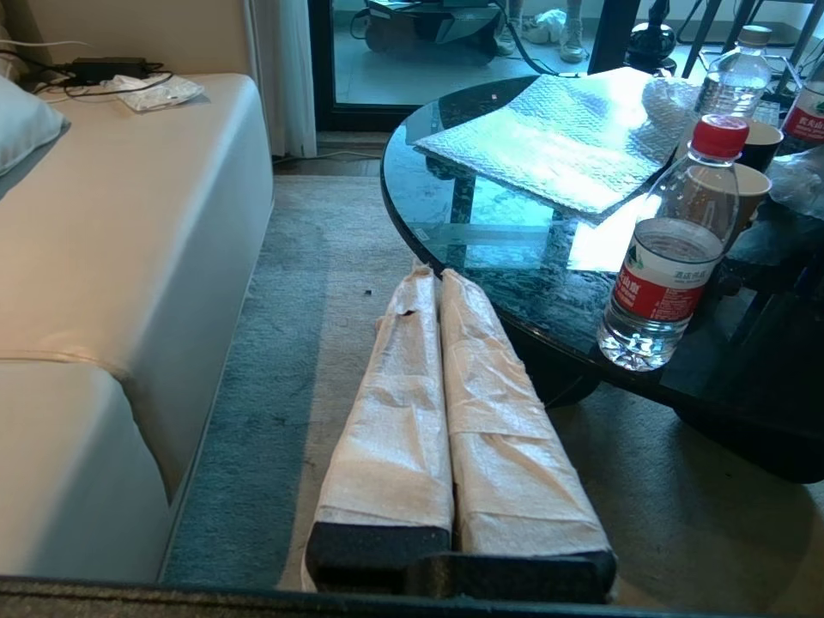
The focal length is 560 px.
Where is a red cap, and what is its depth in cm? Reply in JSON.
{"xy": [719, 136], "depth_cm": 36.8}
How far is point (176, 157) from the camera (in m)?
0.801
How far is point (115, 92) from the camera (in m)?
0.948
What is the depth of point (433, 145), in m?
0.841
